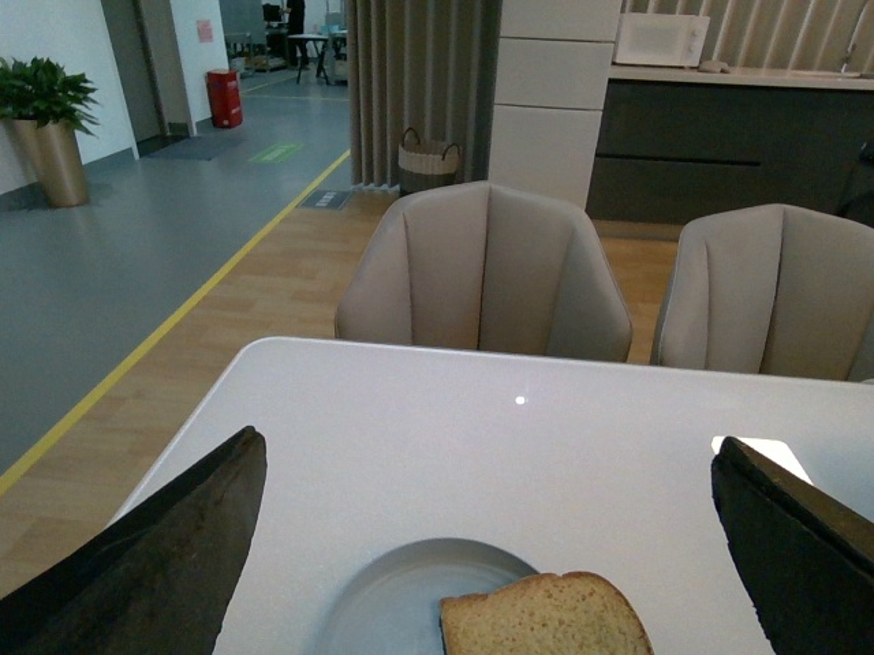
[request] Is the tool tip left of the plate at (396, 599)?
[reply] no
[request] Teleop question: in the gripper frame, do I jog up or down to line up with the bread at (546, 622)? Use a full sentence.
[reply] For pointing at the bread at (546, 622), the required vertical shift in the gripper frame is down.
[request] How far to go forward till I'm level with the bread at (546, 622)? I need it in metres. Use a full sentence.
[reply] The forward offset of the bread at (546, 622) from the gripper's fingertips along the gripper's pointing direction is 0.160 metres.
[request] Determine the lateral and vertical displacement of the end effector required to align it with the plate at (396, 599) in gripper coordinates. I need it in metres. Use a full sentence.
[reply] To center the plate at (396, 599) on the tool axis, the gripper moves 0.041 metres to the left and 0.344 metres down.
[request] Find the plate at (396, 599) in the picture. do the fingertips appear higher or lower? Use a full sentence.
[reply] In the picture, the fingertips appear higher than the plate at (396, 599).
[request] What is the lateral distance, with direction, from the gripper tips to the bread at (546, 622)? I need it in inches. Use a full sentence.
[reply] To be in line with the bread at (546, 622), the fingertips should slide 2.9 inches to the right.
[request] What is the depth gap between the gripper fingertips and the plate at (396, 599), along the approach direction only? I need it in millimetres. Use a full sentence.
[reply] Depth-wise, along the approach, the plate at (396, 599) lies in front of the fingers by 201 millimetres.
